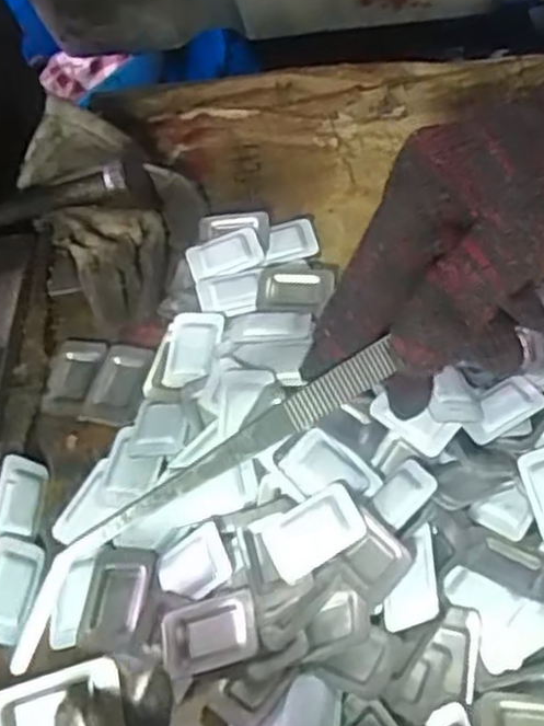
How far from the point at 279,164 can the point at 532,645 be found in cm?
29.7

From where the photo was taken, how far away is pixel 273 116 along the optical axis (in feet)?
1.533

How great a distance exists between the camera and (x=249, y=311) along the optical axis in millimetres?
417

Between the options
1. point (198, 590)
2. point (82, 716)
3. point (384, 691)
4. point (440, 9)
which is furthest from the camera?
point (440, 9)

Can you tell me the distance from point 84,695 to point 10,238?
26.0cm

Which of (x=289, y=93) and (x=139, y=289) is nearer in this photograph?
(x=139, y=289)

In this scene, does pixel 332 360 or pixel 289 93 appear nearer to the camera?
pixel 332 360

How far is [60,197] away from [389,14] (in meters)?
0.341

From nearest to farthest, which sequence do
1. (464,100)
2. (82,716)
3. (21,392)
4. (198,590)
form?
(82,716) < (198,590) < (21,392) < (464,100)

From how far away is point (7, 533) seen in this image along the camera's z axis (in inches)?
14.68

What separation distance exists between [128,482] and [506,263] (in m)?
0.203

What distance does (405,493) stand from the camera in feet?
1.139

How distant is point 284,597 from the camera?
34.0 cm

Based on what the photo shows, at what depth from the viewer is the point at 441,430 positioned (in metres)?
0.354

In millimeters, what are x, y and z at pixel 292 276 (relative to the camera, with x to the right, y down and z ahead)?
(12, -48, 421)

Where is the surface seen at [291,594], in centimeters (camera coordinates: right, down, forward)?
(1.0, 9.3, 34.0)

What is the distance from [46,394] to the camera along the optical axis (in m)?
0.418

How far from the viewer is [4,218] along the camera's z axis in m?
0.457

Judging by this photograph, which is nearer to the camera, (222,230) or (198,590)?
(198,590)

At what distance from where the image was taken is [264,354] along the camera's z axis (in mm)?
390

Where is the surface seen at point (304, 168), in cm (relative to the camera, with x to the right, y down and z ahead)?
(2.0, -12.0, 46.7)

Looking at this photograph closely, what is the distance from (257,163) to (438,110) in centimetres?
11.7

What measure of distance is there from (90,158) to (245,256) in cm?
10.9
